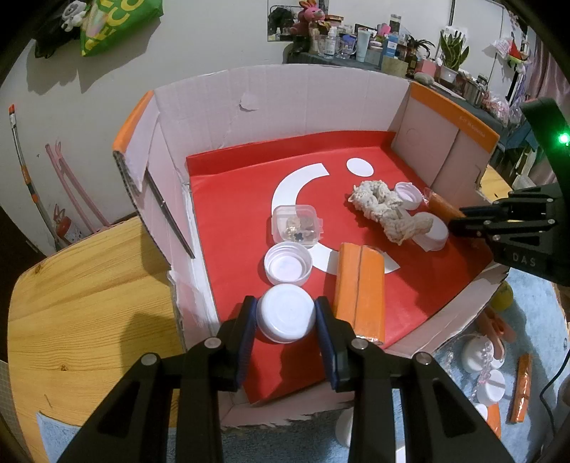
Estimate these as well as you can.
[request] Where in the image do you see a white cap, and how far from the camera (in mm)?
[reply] column 286, row 318, 112 millimetres
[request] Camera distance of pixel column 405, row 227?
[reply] 144 millimetres.
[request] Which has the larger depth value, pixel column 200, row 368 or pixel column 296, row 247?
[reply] Pixel column 296, row 247.
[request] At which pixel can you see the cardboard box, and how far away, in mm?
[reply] column 285, row 107, 174 millimetres
